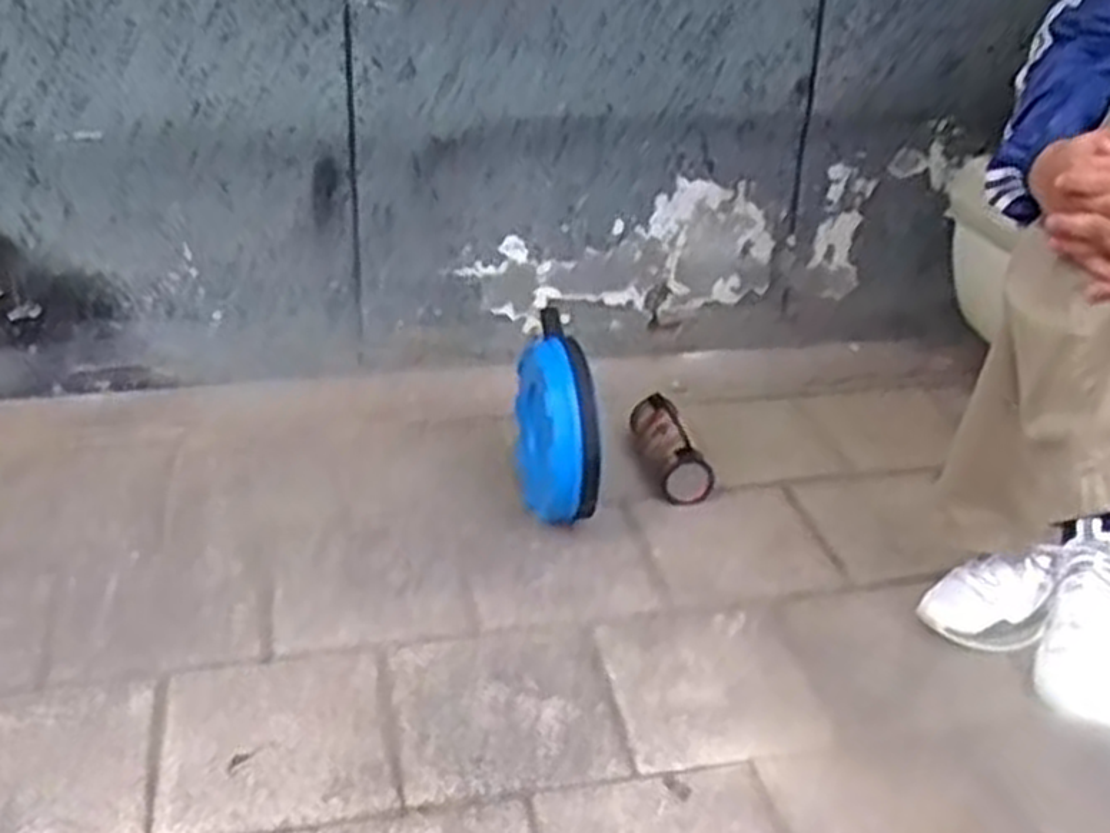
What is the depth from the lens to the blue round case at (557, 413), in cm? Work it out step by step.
Opposite edges: (556, 307), (554, 523)
Actual size across the view ≈ 30.2 cm
Apparent size = √((556 - 554)² + (523 - 307)²) = 216 px
Focal length ≈ 1140 px
Depth = focal length × actual size / apparent size = 1140 × 30.2 / 216 = 159.4 cm
